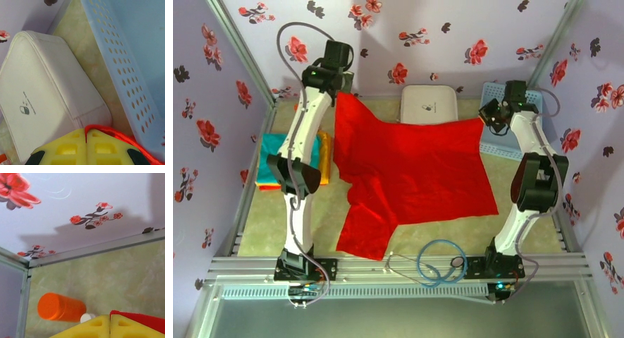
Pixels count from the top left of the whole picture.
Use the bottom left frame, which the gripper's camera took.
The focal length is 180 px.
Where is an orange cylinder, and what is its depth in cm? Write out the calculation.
Location: (60, 307)
Opposite edges: (59, 320), (64, 295)
Span in pixels = √((64 - 59)² + (320 - 295)²) = 25 px
Physical span ≈ 4.8 cm
Distance = focal length · physical span / span in pixels = 180 · 4.8 / 25 = 34.6 cm
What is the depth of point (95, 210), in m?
0.373
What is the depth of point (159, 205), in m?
0.366
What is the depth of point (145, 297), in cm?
38.7
